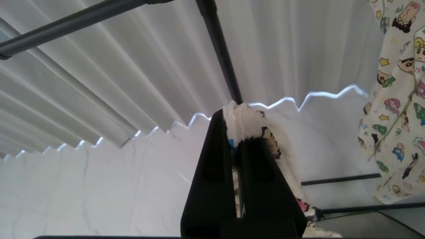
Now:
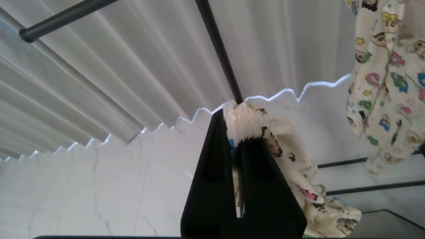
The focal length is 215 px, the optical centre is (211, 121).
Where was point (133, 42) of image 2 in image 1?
[128, 45]
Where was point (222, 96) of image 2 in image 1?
[220, 102]
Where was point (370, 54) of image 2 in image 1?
[393, 79]
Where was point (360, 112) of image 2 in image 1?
[372, 135]
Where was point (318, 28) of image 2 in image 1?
[325, 38]
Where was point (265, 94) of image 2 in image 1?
[265, 101]
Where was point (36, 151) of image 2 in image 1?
[23, 151]
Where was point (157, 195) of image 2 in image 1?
[149, 204]
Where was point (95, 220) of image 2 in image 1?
[84, 228]
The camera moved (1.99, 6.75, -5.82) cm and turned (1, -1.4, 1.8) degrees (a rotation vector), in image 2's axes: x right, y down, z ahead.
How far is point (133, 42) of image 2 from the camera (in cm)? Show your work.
Same point in image 1: (128, 45)
Lens distortion: small
Without the rotation = (128, 45) rotated by (-1, 1.4, -1.8) degrees = (132, 52)
Disparity in y = 52 - 42 = 10 px
Pixels from centre = 52 - 121 = -69 px
Depth = (focal length × move down - pixels from centre × move ahead) / disparity = (215 × 6.75 - (-69) × (-5.82)) / 10 = (1451.25 - 401.58) / 10 = 1049.67 / 10 = 105.0 cm
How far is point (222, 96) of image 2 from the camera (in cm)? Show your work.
Same point in image 1: (220, 102)
Lens distortion: small
Without the rotation = (220, 102) rotated by (-1, 1.4, -1.8) degrees = (225, 105)
Disparity in y = 105 - 96 = 9 px, too small to triangulate
Depth by eye ≈ 147.0 cm
